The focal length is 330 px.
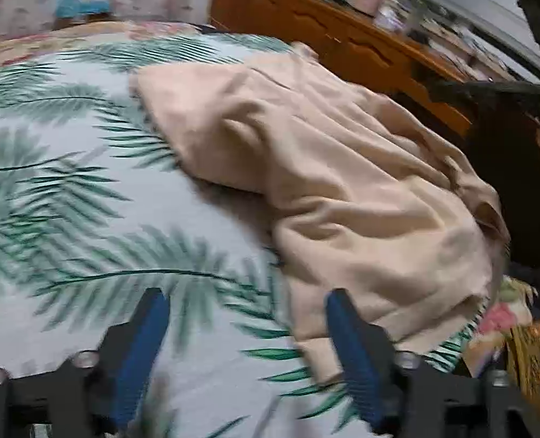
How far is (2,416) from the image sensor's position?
0.152 ft

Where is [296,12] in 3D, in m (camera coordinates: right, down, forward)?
(0.153, -1.052, 1.458)

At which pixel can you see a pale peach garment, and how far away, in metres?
[335,176], 0.210 metres

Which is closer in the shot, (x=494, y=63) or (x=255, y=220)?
(x=255, y=220)

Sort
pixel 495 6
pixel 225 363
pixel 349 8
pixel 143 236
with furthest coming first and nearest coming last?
pixel 349 8 → pixel 495 6 → pixel 143 236 → pixel 225 363

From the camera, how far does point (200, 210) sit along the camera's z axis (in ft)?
0.705

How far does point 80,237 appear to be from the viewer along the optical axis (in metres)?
0.173

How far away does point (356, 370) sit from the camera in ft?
0.285

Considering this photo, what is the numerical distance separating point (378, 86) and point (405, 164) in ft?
4.049

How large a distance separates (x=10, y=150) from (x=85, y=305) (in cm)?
14.9

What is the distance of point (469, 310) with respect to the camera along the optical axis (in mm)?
217

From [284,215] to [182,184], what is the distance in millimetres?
74

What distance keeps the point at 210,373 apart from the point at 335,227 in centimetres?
11.1

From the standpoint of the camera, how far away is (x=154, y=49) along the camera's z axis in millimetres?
356

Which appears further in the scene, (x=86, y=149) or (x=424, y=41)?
(x=424, y=41)

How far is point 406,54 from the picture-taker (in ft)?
3.756

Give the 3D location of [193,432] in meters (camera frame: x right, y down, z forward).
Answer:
(-0.034, 0.100, 0.129)

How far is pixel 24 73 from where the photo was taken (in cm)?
26.2
